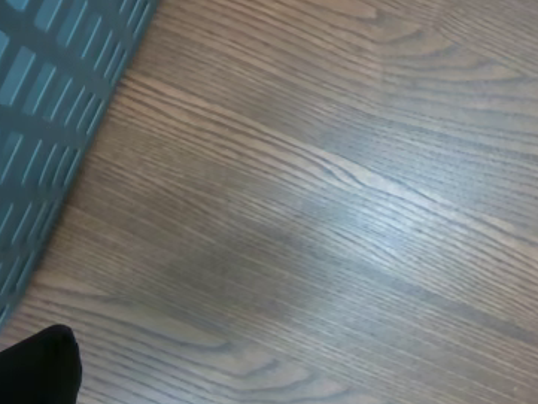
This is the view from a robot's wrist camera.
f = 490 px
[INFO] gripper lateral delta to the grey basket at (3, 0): left by 0.119 m
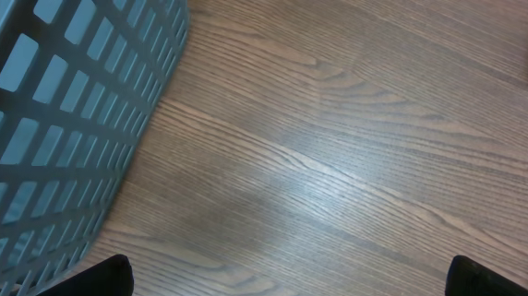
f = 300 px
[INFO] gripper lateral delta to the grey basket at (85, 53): left by 0.119 m
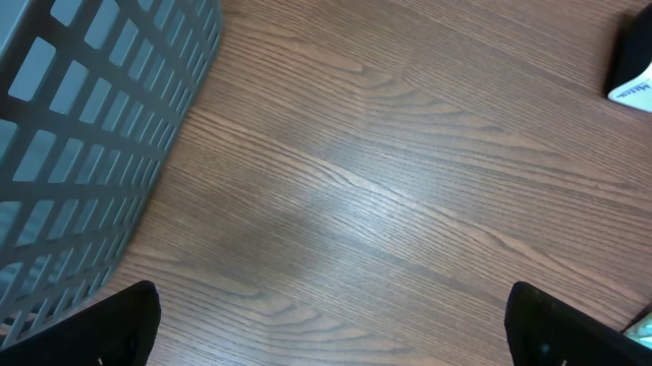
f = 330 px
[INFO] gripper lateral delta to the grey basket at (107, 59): left by 0.119 m
